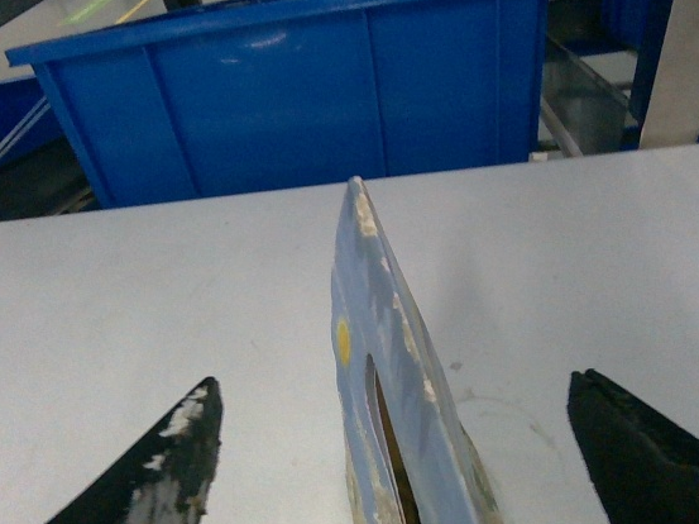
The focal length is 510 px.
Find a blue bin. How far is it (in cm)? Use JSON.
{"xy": [319, 84], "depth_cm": 42.7}
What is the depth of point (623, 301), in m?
0.276
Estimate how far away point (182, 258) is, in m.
0.377
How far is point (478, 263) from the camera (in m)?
0.316
